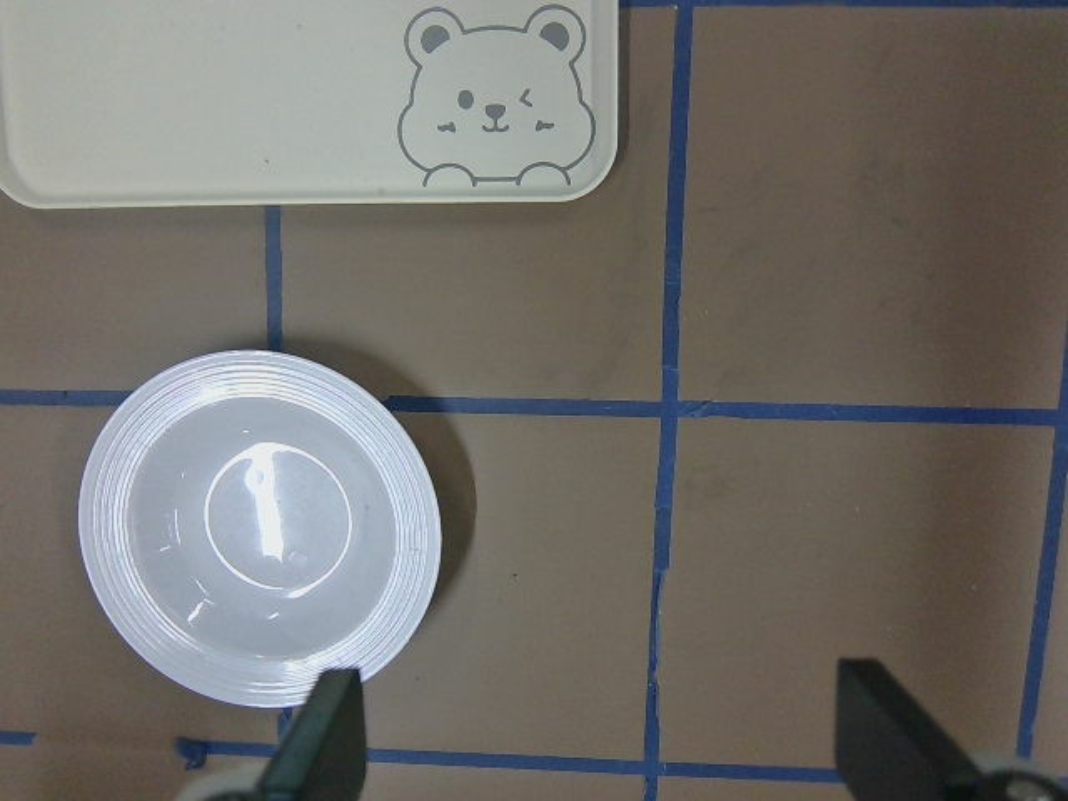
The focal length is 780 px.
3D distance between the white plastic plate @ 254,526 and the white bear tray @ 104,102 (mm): 274
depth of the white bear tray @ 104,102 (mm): 466
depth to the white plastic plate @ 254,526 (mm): 497
